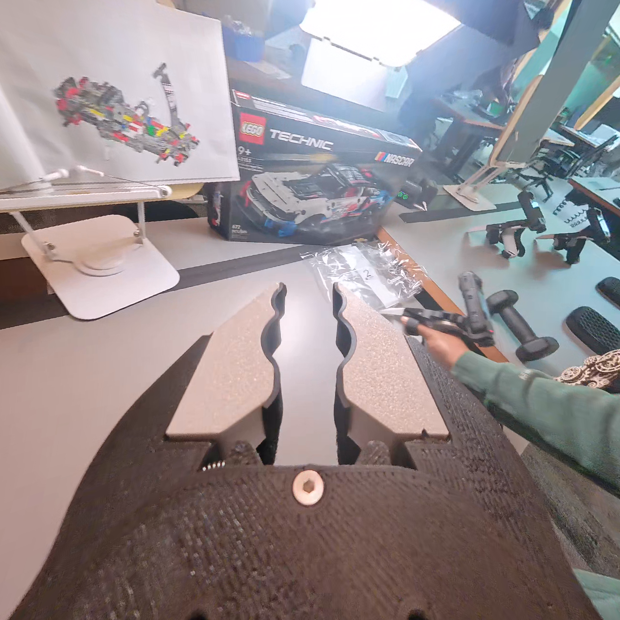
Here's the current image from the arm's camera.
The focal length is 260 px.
What is the distance between the camera and the surface at (385,256), in meters? Digits only.
Answer: 0.668
Which would the camera see as farther away: the surface at (235,362) or the surface at (471,373)?
Answer: surface at (471,373)
How far does the camera sit from the surface at (231,41), in meters? Digits only.
Answer: 0.386
which is deeper the surface at (518,243) or the surface at (225,24)
Answer: surface at (518,243)
The surface at (412,104) — depth, in meters? Digits only.
Answer: 0.531
Determine the distance from the surface at (231,41) to the surface at (225,24). Use meters. Digits only.
Answer: 0.018
Estimate, in the real 3D scene, the distance from the surface at (471,373) to the surface at (518,243). Use meters. Digits only.
Answer: 0.650
